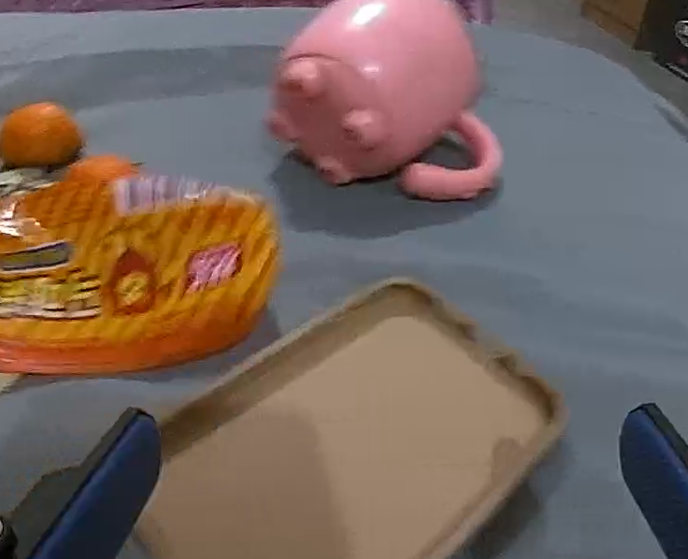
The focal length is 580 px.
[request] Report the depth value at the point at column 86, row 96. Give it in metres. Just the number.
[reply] 0.282
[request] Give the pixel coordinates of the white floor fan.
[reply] not found
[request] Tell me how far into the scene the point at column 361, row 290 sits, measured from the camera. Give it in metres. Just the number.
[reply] 0.199
